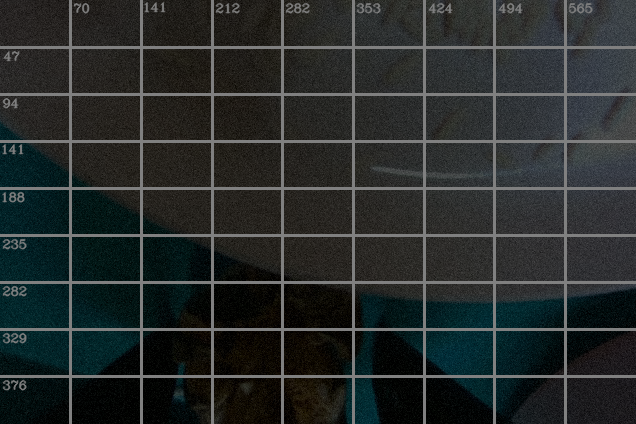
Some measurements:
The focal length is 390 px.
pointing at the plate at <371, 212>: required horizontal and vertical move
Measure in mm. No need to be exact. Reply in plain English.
18 mm to the right and 43 mm up.
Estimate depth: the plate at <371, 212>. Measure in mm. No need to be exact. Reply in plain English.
Maybe 67 mm.
